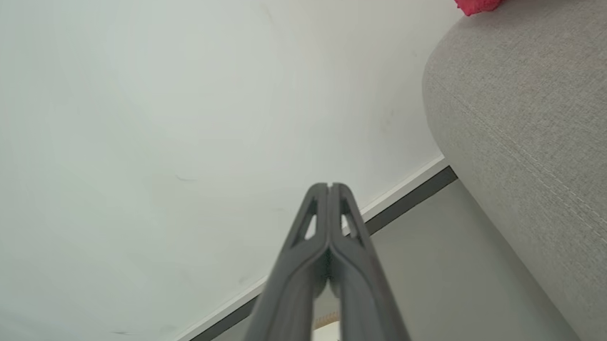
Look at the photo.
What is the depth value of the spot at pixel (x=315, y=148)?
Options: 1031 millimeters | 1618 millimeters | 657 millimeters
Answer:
657 millimeters
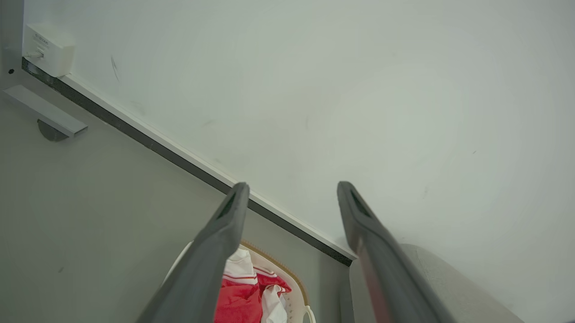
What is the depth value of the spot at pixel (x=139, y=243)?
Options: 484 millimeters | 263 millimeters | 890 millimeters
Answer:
484 millimeters
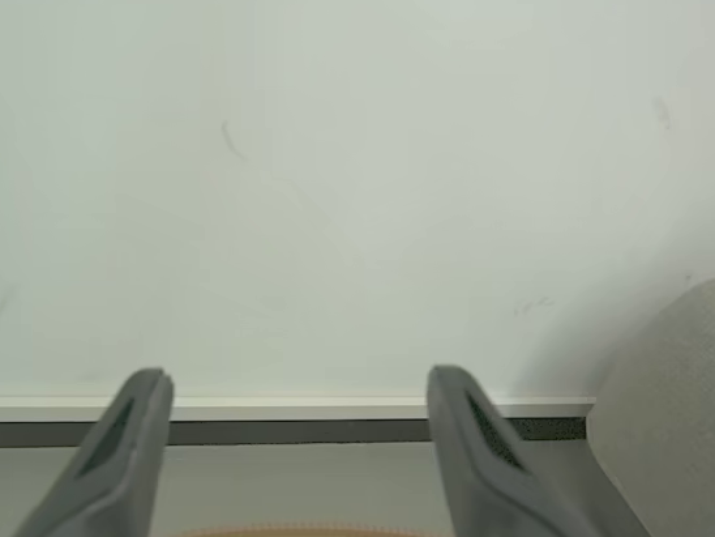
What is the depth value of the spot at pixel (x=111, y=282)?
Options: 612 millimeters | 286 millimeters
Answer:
612 millimeters
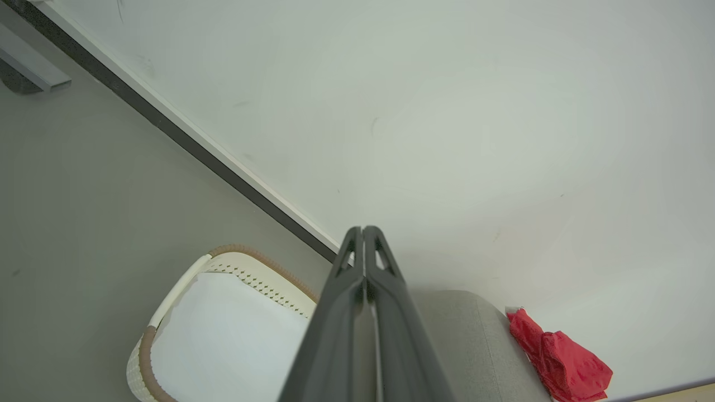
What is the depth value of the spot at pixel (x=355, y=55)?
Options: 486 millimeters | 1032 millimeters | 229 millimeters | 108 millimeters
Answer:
486 millimeters
